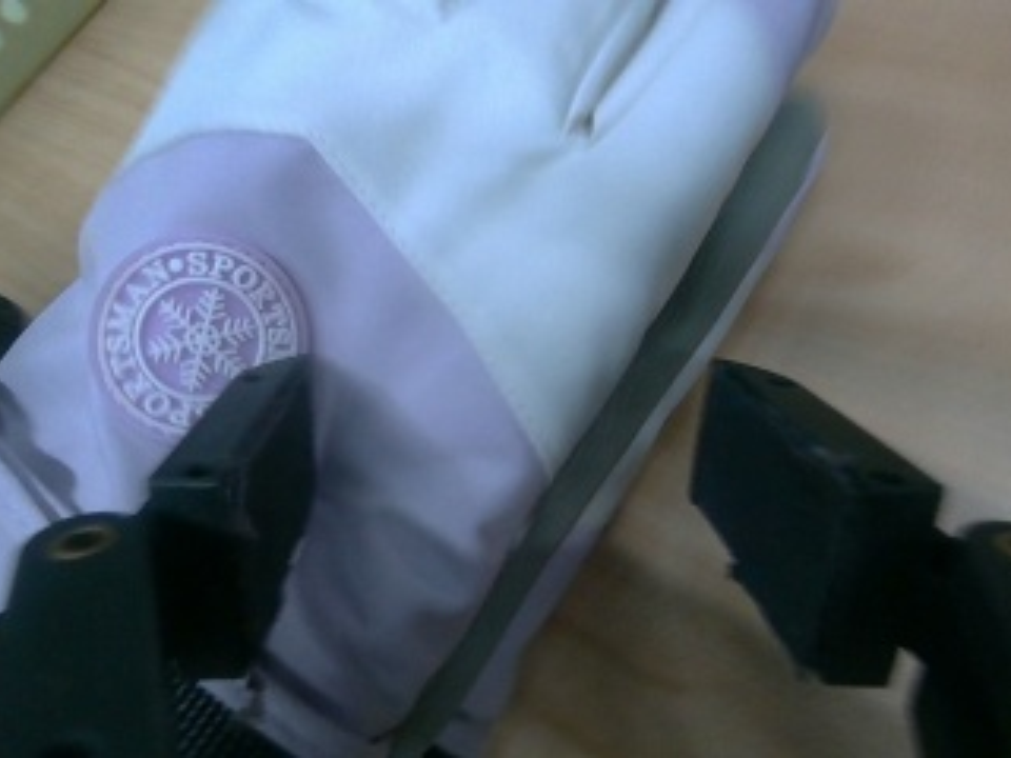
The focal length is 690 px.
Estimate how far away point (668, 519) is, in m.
0.132
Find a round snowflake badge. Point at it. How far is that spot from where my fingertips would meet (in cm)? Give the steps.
Where the fingertips would meet: pixel (492, 418), depth ~ 11.2 cm
Round snowflake badge: pixel (200, 314), depth ~ 9.2 cm
Forward = object depth - fingertip depth = 9.2 - 11.2 = -2.0 cm
Right of the fingertips ~ -4.1 cm
Down from the fingertips ~ -1.5 cm
Distance = sqrt(forward**2 + right**2 + down**2) = sqrt((-2.0)**2 + (-4.1)**2 + (-1.5)**2) = 4.8 cm
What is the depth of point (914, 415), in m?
0.127
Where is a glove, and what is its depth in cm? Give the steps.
Location: (412, 197)
Opposite edges: (114, 180), (563, 456)
Size in pixels = sqrt((563 - 114)**2 + (456 - 180)**2) = 527 px
Real size ~ 7.8 cm
Depth = focal length * real size / size in pixels = 690 * 7.8 / 527 = 10.2 cm
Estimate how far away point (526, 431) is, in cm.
10.1
